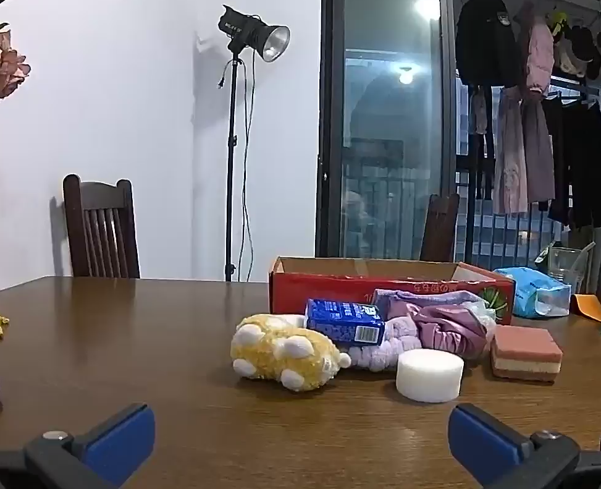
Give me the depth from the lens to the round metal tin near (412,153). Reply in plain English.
I don't see a round metal tin.
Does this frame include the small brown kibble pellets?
no
